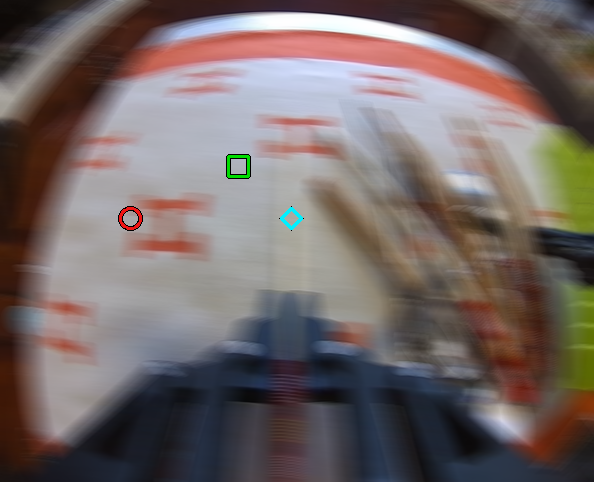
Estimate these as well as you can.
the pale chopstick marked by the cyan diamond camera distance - 147 millimeters
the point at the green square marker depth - 159 millimeters
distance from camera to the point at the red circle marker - 144 millimeters
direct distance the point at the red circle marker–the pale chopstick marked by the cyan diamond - 109 millimeters
